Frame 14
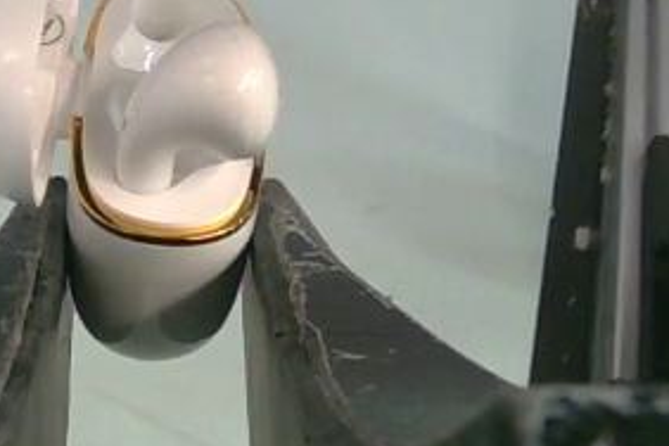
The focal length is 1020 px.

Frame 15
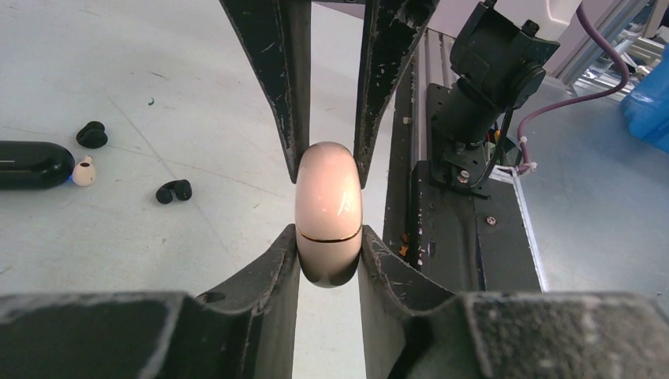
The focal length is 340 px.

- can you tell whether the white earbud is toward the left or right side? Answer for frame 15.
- left
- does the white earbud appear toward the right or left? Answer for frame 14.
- left
